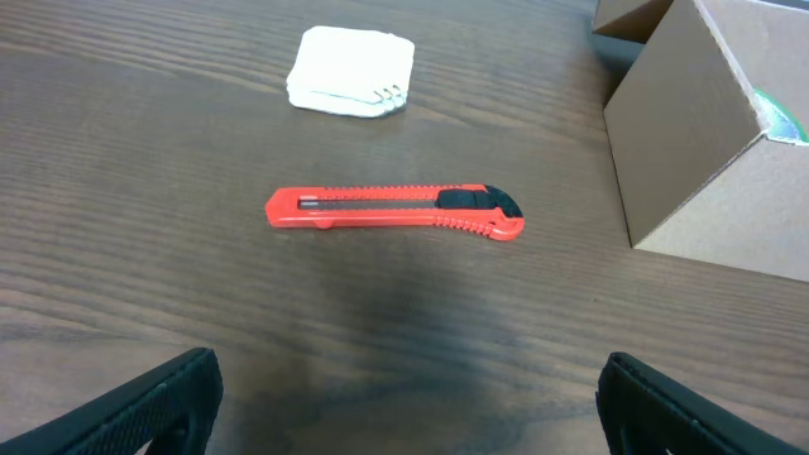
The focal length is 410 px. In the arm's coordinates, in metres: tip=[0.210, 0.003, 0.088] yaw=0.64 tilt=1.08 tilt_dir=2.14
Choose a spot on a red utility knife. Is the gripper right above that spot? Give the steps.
Red utility knife: at (475, 209)
Where the gripper would land: (374, 439)
Offset right in the image ≈ 0.052 m
Offset up in the image ≈ 0.121 m
Image right, in the arm's axes = (cos(yaw), sin(yaw)) = (cos(0.64), sin(0.64)) = (0.802, 0.597)
Image up, in the arm's axes = (-sin(yaw), cos(yaw)) = (-0.597, 0.802)
Move = offset right · image right + offset up · image up = 0.052 · (0.802, 0.597) + 0.121 · (-0.597, 0.802) = (-0.031, 0.128) m
New position = tip + move = (0.210, 0.003) + (-0.031, 0.128) = (0.179, 0.131) m
Length of the move = √((-0.031)² + 0.128²) = 0.132 m
Lined up (within 0.02 m)? 0.132 ≥ 0.02, so no
